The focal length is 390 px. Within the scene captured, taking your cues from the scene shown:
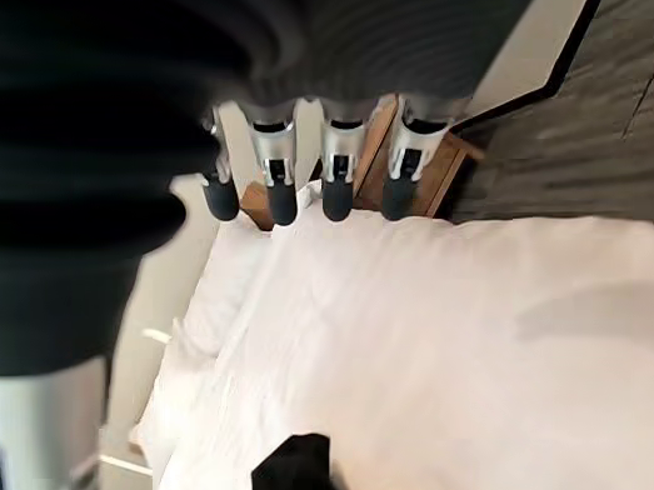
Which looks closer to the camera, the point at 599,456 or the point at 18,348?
the point at 18,348

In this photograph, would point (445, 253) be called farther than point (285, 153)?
Yes

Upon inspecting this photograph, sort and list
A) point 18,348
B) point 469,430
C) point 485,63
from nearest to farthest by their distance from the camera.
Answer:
1. point 18,348
2. point 485,63
3. point 469,430

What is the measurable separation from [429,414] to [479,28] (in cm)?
21.8

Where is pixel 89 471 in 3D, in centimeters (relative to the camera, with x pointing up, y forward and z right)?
(-4.1, 6.5, -4.3)

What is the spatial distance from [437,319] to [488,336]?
0.053 meters

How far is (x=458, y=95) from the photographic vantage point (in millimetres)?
93

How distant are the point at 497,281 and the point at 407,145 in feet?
0.488

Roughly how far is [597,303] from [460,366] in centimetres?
8.1

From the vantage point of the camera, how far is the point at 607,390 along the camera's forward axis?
0.161 meters

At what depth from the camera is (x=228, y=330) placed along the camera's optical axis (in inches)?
56.34

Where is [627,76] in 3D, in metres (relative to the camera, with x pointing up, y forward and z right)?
(0.396, 1.037, 0.711)

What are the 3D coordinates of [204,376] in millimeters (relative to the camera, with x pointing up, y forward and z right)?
(-491, 1404, -456)

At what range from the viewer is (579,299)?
196 mm

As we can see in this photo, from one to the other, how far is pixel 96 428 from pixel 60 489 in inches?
0.41

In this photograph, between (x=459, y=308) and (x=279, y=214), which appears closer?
(x=279, y=214)

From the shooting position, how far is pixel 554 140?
116.7 cm

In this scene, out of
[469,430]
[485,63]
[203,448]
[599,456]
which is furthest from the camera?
[203,448]

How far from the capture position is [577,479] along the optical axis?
15.2 cm

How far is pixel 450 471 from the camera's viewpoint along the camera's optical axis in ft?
0.667

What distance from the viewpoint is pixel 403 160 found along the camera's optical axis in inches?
5.80

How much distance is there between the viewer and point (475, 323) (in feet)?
0.816

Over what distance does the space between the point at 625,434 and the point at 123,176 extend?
0.598 ft
